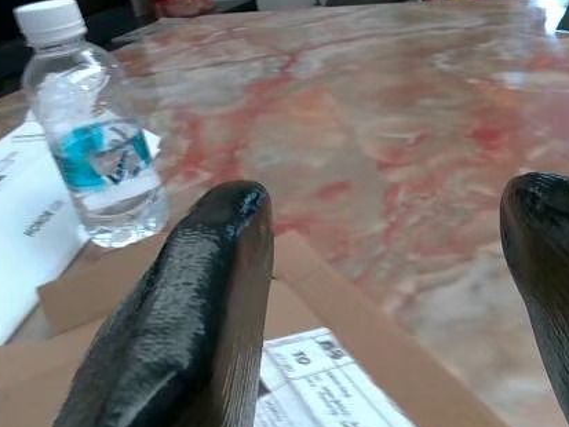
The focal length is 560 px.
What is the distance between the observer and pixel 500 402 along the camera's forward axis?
0.637 ft

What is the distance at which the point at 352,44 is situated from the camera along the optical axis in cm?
67.2

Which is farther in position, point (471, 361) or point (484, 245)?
point (484, 245)

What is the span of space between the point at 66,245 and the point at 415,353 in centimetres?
22.2

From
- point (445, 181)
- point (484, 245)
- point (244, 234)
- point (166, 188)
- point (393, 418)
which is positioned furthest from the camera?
point (166, 188)

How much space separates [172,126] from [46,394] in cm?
32.7

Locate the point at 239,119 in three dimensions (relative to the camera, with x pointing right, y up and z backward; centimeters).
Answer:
(-4.0, 8.3, -50.1)

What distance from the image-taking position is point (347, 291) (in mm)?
260

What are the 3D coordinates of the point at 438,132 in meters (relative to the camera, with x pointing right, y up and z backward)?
(0.114, 0.060, -0.409)

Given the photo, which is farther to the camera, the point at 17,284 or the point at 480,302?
the point at 17,284

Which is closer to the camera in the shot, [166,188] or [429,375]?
[429,375]

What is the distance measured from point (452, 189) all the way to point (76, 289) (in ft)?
0.718

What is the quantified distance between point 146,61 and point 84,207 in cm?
48.4

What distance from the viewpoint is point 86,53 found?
30.1cm

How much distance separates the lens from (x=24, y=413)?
0.706 ft

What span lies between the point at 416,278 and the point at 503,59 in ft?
1.183

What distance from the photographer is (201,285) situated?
0.205ft

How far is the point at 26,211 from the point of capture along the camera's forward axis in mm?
348

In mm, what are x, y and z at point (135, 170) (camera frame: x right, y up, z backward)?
(-83, 24, -322)

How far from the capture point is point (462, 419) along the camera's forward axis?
7.35 inches

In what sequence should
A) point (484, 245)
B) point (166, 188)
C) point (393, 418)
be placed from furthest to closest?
point (166, 188)
point (484, 245)
point (393, 418)

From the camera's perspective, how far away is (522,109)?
424mm

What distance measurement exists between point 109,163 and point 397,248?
0.161m
